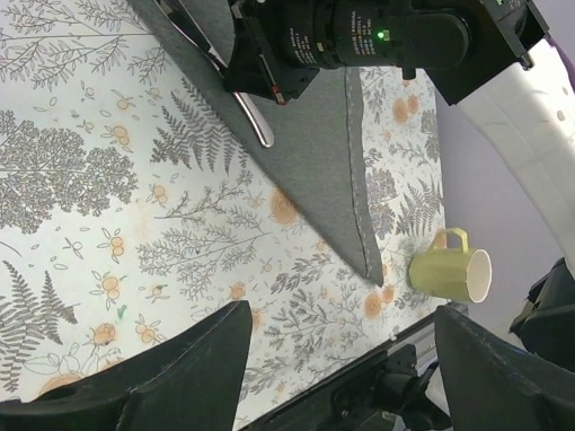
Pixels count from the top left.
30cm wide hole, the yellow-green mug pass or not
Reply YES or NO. YES
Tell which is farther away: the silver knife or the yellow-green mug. The yellow-green mug
